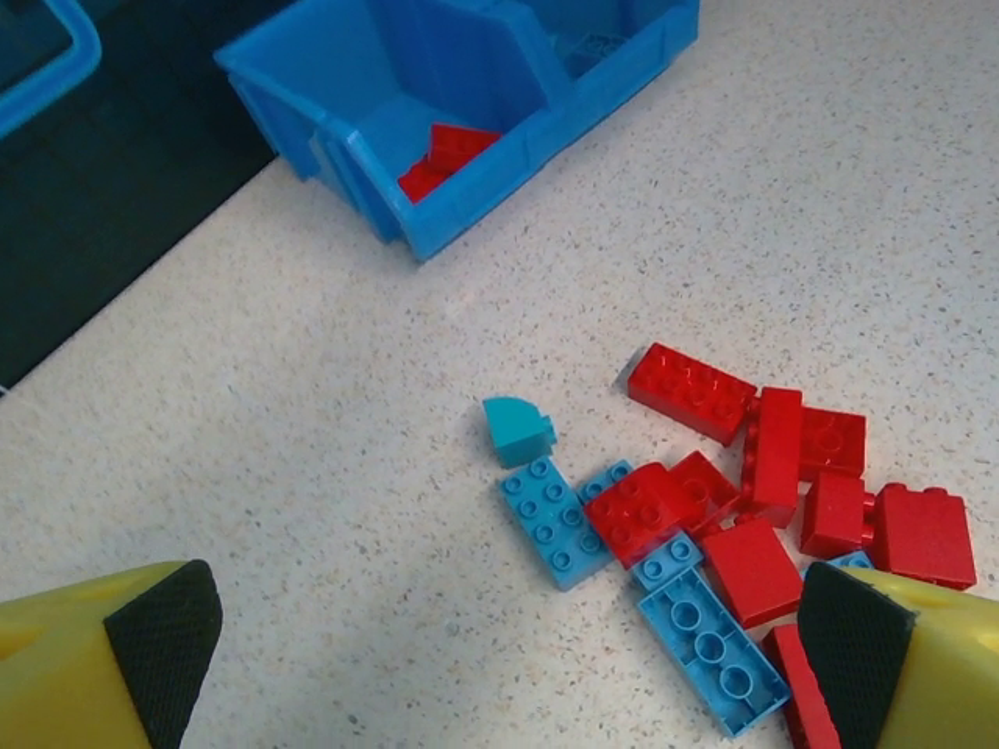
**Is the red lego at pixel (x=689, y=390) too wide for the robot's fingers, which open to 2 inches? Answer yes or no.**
No

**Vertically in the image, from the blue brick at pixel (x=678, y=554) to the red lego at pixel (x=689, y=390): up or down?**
Up

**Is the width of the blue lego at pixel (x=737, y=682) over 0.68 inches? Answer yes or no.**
Yes

